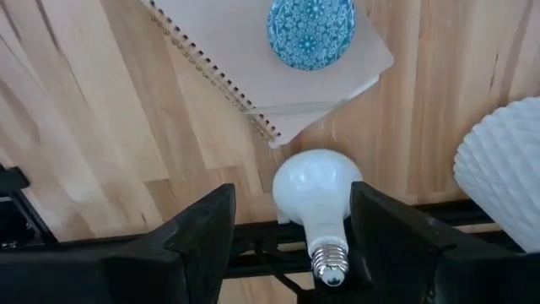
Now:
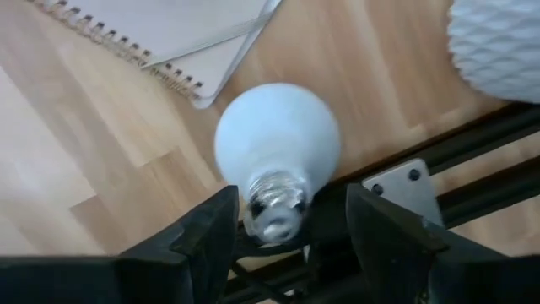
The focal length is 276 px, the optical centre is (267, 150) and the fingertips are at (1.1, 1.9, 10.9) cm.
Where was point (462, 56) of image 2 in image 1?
[458, 167]
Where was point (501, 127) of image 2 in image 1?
[465, 215]
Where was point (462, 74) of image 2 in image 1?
[455, 175]
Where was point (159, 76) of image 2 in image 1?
[252, 120]
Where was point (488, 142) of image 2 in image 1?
[453, 221]
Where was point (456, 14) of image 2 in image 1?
[466, 141]
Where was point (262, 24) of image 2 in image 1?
[337, 107]
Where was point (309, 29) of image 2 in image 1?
[367, 121]
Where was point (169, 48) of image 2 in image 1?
[266, 103]
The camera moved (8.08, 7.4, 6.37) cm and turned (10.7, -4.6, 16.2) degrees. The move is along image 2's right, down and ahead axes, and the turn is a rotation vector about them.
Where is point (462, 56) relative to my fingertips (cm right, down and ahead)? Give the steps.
Same point in image 1: (458, 167)
Lens distortion: small
Without the rotation = (458, 167) rotated by (-10.7, 4.6, -16.2) degrees = (499, 160)
Shift in y = 160 - 56 = 104 px
Pixels from centre = 160 - 150 = 10 px
Depth = (focal length * move down - pixels from centre * move ahead) / shift = (276 * 7.4 - 10 * 6.37) / 104 = (2042.4 - 63.7) / 104 = 1978.7 / 104 = 19.0 cm
Right of the camera ≈ 13.6 cm
Down from the camera ≈ -6.6 cm
Offset = (right, down, depth) - fingertips = (13.6, -6.6, 19.0) - (1.1, 1.9, 10.9) = (12.5, -8.5, 8.1) cm
Between the fingers? no
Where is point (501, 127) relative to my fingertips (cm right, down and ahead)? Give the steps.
Same point in image 1: (465, 215)
Lens distortion: small
Without the rotation = (465, 215) rotated by (-10.7, 4.6, -16.2) degrees = (530, 208)
Shift in y = 208 - 127 = 81 px
Pixels from centre = 208 - 150 = 58 px
Depth = (focal length * move down - pixels from centre * move ahead) / shift = (276 * 7.4 - 58 * 6.37) / 81 = (2042.4 - 369.46) / 81 = 1672.94 / 81 = 20.7 cm
Right of the camera ≈ 17.8 cm
Down from the camera ≈ -1.8 cm
Offset = (right, down, depth) - fingertips = (17.8, -1.8, 20.7) - (1.1, 1.9, 10.9) = (16.7, -3.7, 9.8) cm
Between the fingers? no
